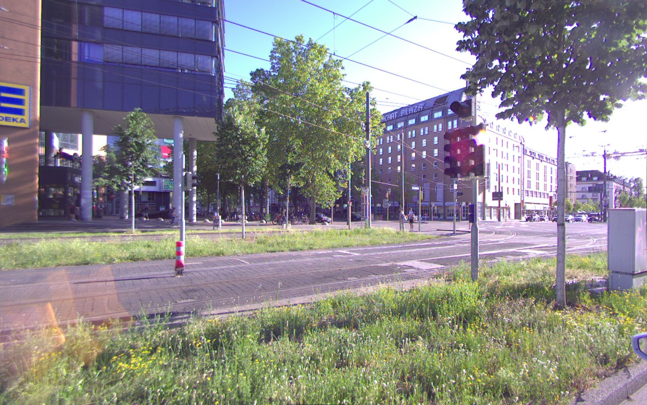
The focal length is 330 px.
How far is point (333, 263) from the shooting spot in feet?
32.5

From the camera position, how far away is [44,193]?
97.8 ft

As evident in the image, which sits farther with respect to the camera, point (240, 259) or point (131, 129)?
point (131, 129)

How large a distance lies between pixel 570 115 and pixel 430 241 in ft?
40.9

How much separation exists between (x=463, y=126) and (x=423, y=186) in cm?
7071

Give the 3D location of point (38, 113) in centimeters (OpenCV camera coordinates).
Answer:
(-2714, -826, 3138)

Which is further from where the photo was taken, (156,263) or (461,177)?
(156,263)

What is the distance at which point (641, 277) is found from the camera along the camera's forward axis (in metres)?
5.75

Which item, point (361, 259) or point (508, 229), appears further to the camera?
point (508, 229)

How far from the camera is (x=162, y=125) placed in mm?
35357

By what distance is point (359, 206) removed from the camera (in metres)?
23.5

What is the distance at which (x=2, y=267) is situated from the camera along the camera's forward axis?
8.77 metres

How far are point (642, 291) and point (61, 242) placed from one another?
1547 cm

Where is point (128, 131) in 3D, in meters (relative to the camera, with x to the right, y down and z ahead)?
(-13.42, -4.80, 22.51)

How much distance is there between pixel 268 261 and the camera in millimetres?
10051

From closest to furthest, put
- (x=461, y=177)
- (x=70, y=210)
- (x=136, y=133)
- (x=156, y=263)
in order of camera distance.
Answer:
(x=461, y=177)
(x=156, y=263)
(x=136, y=133)
(x=70, y=210)

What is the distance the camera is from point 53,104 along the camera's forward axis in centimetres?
2855

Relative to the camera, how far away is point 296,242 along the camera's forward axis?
14812 millimetres

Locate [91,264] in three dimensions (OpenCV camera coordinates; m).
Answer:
(-6.78, 1.64, 9.60)

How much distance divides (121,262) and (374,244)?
33.2 ft

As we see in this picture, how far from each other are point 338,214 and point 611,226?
58.4 m

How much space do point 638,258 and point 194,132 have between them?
39.9 metres

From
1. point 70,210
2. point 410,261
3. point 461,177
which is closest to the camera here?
point 461,177
